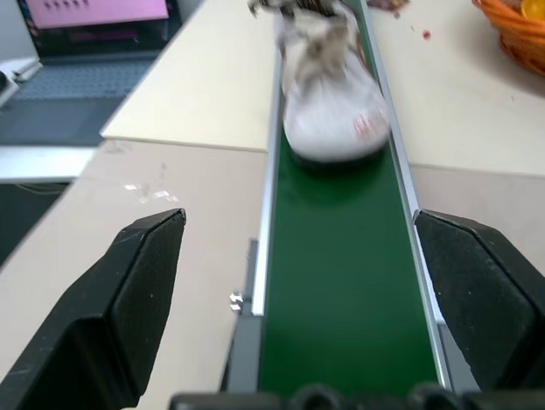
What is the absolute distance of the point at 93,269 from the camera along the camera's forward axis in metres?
0.068

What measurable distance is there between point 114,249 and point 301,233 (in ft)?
0.420

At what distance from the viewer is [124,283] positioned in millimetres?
65

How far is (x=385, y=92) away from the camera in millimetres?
261

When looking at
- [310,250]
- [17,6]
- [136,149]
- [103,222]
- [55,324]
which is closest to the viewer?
[55,324]

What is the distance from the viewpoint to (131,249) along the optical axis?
73mm

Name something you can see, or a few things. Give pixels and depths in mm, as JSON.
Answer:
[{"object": "shoe", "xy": [333, 108], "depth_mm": 200}]

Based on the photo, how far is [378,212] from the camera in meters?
0.195

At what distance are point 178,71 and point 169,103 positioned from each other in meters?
0.069

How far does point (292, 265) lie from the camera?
0.589 ft

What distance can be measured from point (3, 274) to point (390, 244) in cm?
29.3

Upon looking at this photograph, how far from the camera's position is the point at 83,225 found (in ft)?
0.967

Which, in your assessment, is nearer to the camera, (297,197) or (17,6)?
(297,197)

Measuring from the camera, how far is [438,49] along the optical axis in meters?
0.412

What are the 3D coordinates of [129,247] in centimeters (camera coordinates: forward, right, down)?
(7.3, -3.1, 0.9)

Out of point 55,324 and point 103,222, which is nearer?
point 55,324

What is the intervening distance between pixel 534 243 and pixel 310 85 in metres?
0.199

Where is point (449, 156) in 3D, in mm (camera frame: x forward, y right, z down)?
(304, 158, -44)
